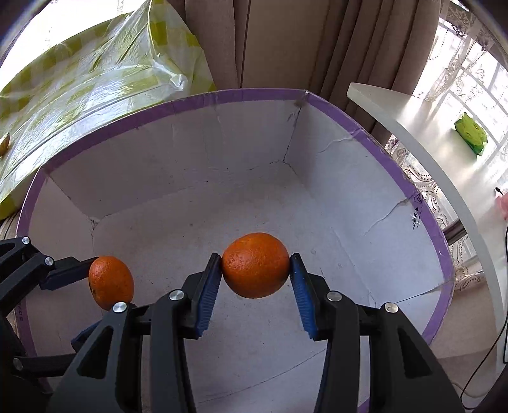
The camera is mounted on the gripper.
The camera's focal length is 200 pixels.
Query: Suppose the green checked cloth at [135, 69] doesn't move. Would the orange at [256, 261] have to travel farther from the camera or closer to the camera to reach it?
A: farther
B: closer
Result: A
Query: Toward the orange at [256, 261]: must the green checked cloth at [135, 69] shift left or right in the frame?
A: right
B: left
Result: A
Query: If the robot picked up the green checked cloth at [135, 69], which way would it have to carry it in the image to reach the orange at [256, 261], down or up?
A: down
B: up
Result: A
